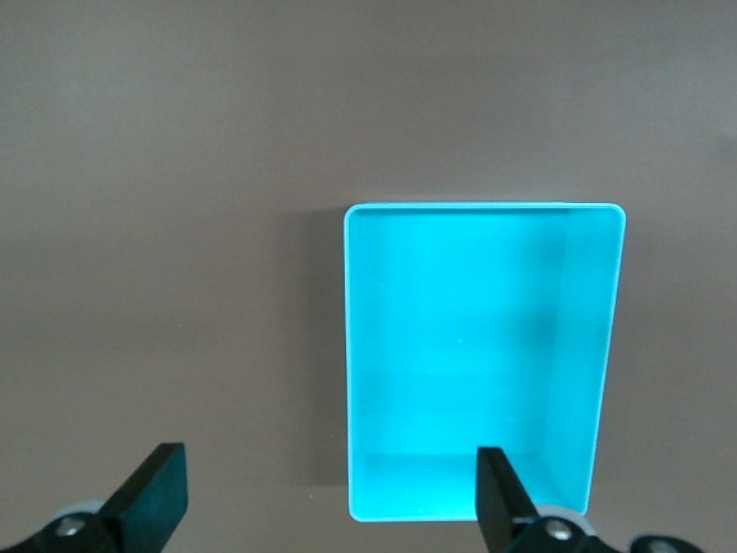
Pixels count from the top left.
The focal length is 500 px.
Operator: Taking the spot at 38,35 as the reference, how far behind it is the spot at 87,348 in depth? Report lengths in centimeters. Just the number.
Robot: 7.7
Operator: Taking the spot at 538,552 as the reference, how far behind it is the spot at 528,280 in depth? Report lengths in centimeters. Just the number.
Robot: 43.7
Operator: Can you measure the spot at 405,134 to the spot at 503,162? Report lengths in centimeters. Just the number.
Robot: 10.5
Operator: i need the depth for the spot at 441,367
Report lengths in centimeters. Just the number.
Robot: 56.0
